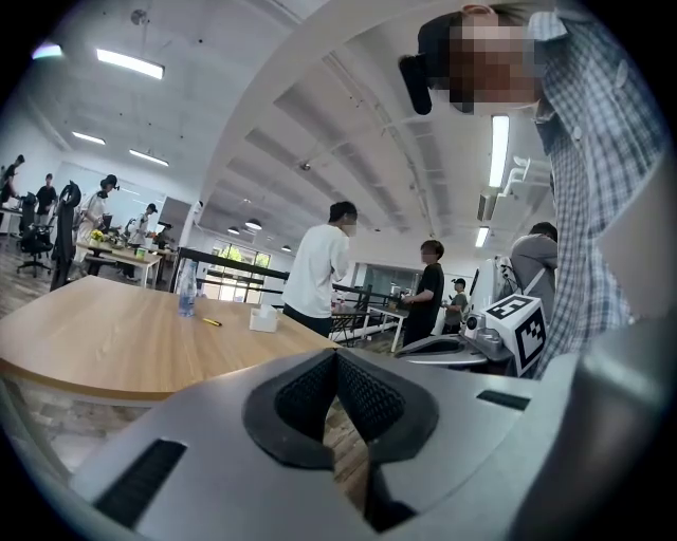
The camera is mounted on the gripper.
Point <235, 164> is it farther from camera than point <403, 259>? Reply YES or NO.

NO

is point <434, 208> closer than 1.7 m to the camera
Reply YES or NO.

NO

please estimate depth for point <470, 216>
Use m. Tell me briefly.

3.27 m, roughly.

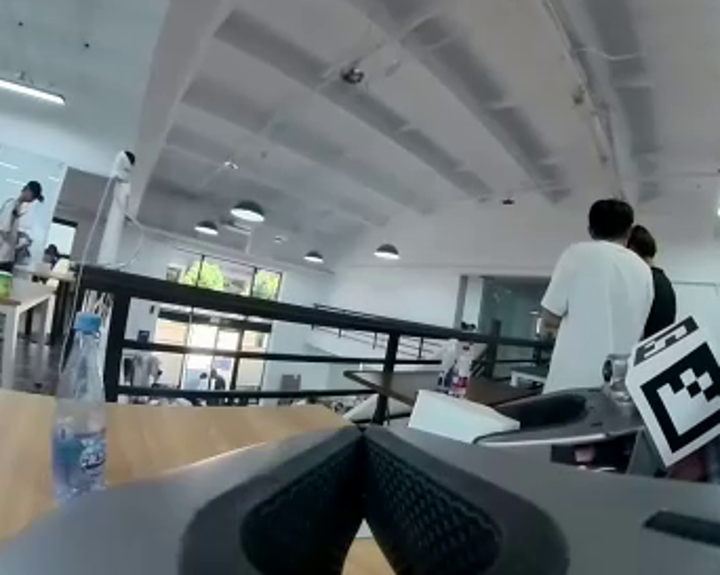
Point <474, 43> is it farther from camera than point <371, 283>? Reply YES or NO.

NO

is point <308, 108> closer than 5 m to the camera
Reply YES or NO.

YES

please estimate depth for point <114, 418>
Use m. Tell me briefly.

0.50 m, roughly.

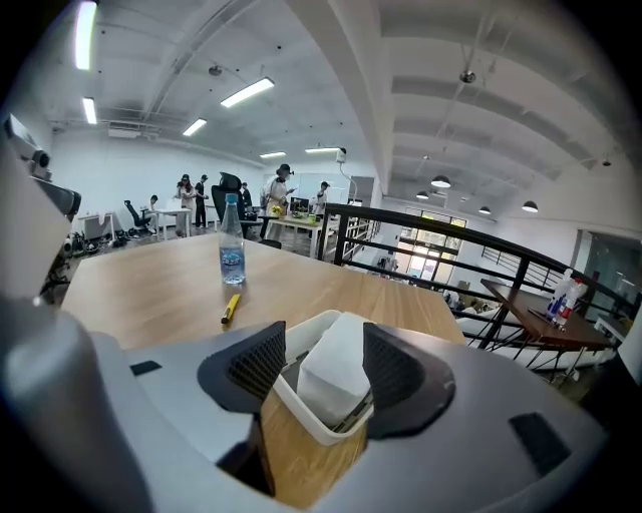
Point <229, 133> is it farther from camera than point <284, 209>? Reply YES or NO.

YES

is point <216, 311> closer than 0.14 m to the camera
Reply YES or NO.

NO

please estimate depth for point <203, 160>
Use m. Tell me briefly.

3.93 m, roughly.

